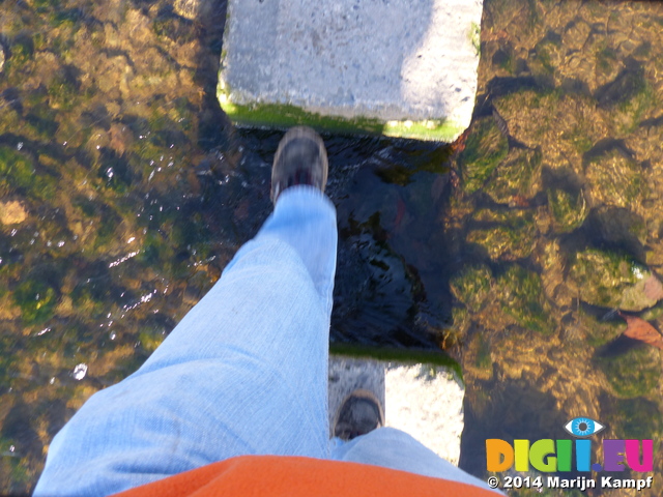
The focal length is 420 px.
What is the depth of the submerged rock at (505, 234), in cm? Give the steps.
Endpoints: (467, 234), (536, 234)
True size ≈ 35.0 cm
Size in the image = 536 - 467 = 69 px
Depth = focal length × true size / size in the image = 420 × 35.0 / 69 = 213.0 cm
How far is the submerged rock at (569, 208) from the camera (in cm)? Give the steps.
Endpoints: (560, 188), (560, 232)
True size ≈ 21.9 cm
Size in the image = 232 - 188 = 44 px
Depth = focal length × true size / size in the image = 420 × 21.9 / 44 = 209.0 cm
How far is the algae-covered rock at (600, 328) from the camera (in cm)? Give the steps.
Endpoints: (575, 313), (626, 327)
True size ≈ 26.5 cm
Size in the image = √((626 - 575)² + (327 - 313)²) = 53 px
Depth = focal length × true size / size in the image = 420 × 26.5 / 53 = 210.0 cm
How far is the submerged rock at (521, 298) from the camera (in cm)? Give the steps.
Endpoints: (513, 264), (538, 331)
True size ≈ 35.9 cm
Size in the image = √((538 - 513)² + (331 - 264)²) = 72 px
Depth = focal length × true size / size in the image = 420 × 35.9 / 72 = 209.4 cm
